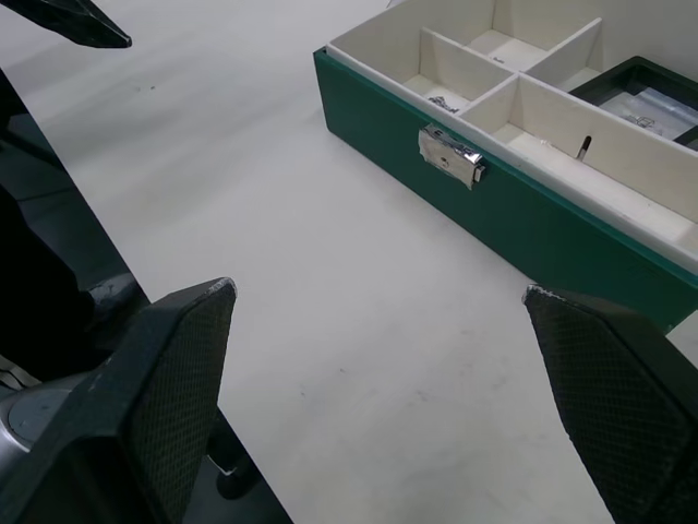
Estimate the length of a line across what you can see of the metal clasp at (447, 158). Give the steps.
True size ≈ 1.5 cm
Edge pixels: (441, 169), (457, 142)
Size in pixels = sqrt((457 - 441)^2 + (169 - 142)^2) = 31 px
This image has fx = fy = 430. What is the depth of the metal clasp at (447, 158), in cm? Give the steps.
Distance from the camera = focal length * true size / size in pixels = 430 * 1.5 / 31 = 20.8 cm
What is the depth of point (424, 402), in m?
0.186
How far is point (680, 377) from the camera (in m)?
0.062
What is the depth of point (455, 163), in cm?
19.7
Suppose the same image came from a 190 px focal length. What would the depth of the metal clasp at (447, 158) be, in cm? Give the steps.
Distance from the camera = focal length * true size / size in pixels = 190 * 1.5 / 31 = 9.2 cm
